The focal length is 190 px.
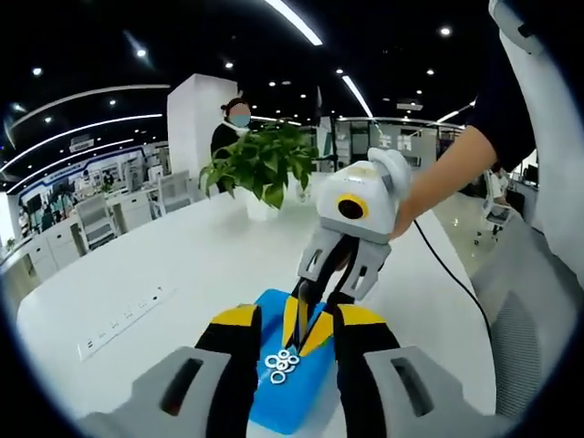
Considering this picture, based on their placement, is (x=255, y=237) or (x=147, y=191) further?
(x=147, y=191)

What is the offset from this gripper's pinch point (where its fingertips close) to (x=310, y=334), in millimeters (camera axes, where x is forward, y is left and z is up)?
(24, -9, -37)

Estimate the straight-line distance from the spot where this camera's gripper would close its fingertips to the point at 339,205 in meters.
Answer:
0.089

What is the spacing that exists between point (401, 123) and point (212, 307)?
241.03 inches

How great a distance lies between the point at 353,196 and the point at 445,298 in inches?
11.15

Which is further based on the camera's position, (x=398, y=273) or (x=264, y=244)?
(x=264, y=244)

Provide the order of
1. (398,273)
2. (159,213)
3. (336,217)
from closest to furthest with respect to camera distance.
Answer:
(336,217) → (398,273) → (159,213)

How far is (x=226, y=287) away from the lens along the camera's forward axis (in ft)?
1.097

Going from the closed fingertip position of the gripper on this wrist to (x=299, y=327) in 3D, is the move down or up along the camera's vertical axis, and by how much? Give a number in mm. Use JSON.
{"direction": "down", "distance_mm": 33}

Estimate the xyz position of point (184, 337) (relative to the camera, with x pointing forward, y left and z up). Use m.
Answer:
(0.216, 0.168, -0.178)

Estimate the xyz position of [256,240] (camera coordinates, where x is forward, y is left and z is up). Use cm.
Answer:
(52.2, 10.8, -5.7)

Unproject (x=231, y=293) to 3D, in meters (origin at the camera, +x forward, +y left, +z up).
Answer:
(0.321, 0.118, -0.135)

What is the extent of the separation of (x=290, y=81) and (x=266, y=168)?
413.0 centimetres

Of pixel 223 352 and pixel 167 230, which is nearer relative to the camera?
pixel 223 352

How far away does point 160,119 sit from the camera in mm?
3692

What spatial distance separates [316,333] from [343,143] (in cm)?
592.3

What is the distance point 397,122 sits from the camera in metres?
4.584

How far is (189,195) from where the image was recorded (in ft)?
7.572

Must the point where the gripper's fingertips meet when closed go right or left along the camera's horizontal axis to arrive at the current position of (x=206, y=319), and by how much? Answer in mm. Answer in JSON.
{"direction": "left", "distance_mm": 147}

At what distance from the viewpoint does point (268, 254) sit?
450 mm

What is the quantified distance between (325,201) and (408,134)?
6022 millimetres

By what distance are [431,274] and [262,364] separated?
0.347 meters

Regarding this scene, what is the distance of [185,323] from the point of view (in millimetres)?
242

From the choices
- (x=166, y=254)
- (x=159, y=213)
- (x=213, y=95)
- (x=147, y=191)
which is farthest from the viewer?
(x=213, y=95)

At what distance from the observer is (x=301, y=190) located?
2.448 feet

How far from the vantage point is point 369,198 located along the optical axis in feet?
0.468

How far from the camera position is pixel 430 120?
419.3 cm
